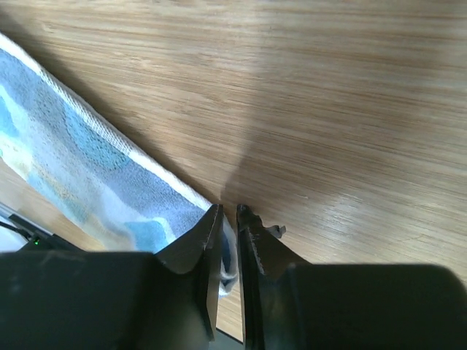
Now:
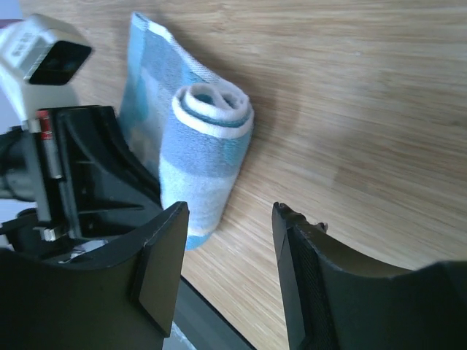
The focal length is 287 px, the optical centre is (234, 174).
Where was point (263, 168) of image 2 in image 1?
hidden
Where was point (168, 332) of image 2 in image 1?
on the gripper
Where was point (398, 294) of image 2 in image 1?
on the gripper
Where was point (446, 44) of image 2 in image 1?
[391, 215]
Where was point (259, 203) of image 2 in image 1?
hidden
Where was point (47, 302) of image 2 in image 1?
on the gripper
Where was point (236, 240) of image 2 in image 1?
hidden
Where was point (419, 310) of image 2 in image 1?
on the gripper
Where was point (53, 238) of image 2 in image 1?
out of view
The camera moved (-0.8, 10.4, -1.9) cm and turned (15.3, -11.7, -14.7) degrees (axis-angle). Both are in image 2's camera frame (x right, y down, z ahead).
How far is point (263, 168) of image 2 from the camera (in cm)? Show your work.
Match in image 1: hidden, so can't triangulate
Depth ≈ 18.9 cm
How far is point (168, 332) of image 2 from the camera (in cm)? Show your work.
Match in image 1: it moves with the camera, so can't triangulate
Depth ≈ 11.1 cm
